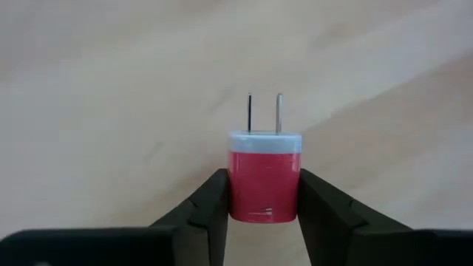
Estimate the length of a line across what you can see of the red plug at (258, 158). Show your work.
Real span ≈ 2.7 cm
Edge pixels: (229, 158), (300, 158)
Span in the image = 300 − 229 = 71 px
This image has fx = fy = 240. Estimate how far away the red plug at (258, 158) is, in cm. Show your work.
Distance from the camera = focal length × real span / span in the image = 240 × 2.7 / 71 = 9.1 cm
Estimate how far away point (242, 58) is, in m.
0.150
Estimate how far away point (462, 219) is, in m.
0.159
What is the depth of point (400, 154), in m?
0.159
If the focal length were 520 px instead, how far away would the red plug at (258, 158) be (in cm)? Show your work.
Distance from the camera = focal length × real span / span in the image = 520 × 2.7 / 71 = 19.8 cm
